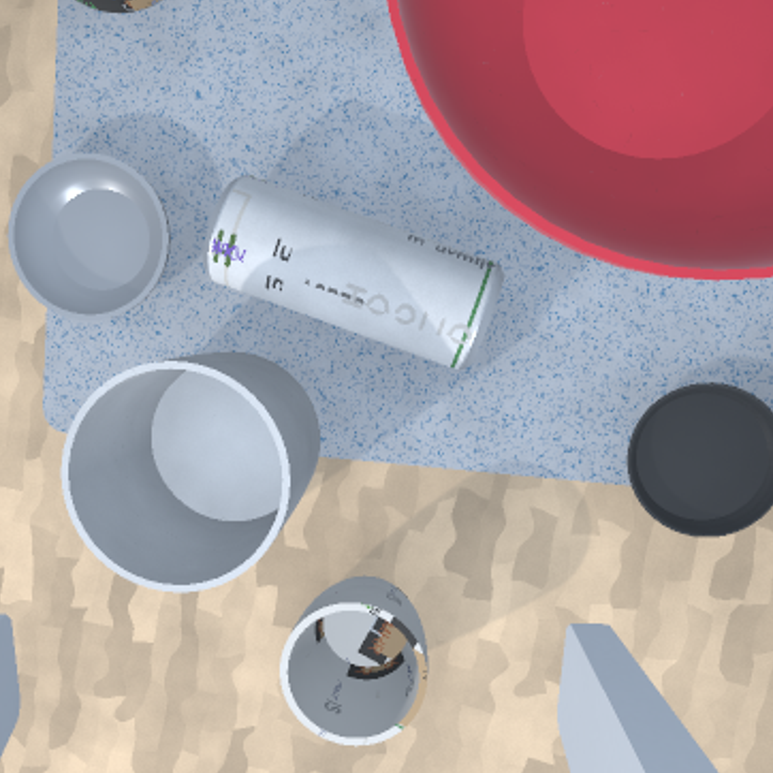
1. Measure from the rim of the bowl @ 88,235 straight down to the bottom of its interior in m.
0.017
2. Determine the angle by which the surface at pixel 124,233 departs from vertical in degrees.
90
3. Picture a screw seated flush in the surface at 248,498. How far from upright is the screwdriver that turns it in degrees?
0
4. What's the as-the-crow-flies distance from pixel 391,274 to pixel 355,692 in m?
0.209
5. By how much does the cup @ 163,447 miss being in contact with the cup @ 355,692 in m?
0.037
